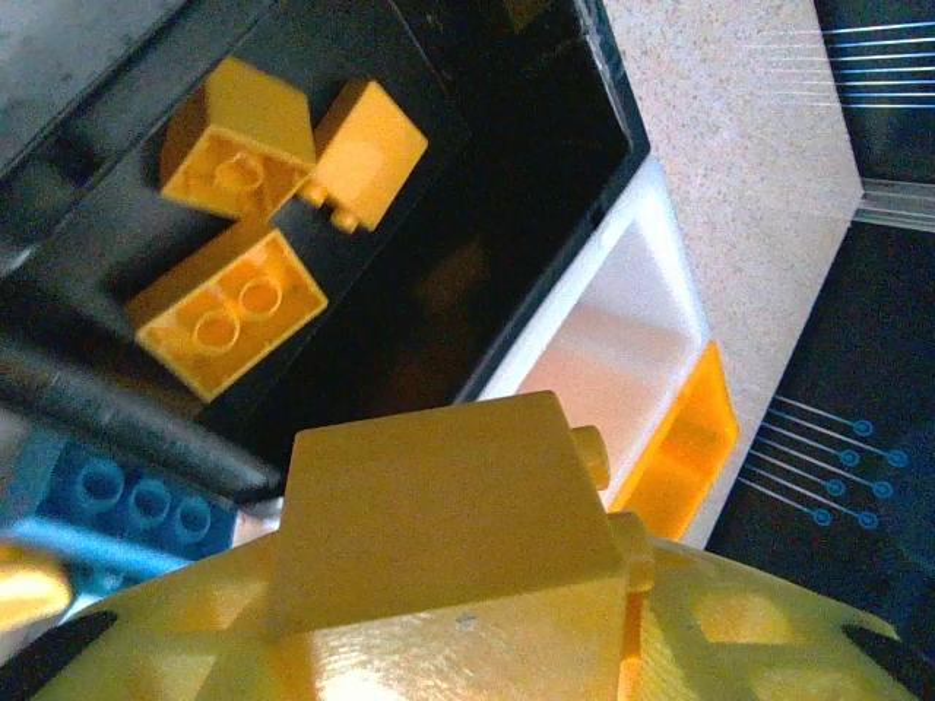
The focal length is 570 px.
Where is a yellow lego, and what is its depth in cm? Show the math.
Position in the image: (209, 320)
Edge pixels: (159, 359), (294, 254)
Size in pixels = sqrt((294 - 159)^2 + (359 - 254)^2) = 171 px
Real size: about 4.8 cm
Depth = focal length * real size / size in pixels = 570 * 4.8 / 171 = 16.0 cm
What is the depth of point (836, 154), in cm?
55.1
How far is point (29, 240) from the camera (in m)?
0.090
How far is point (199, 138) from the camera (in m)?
0.144
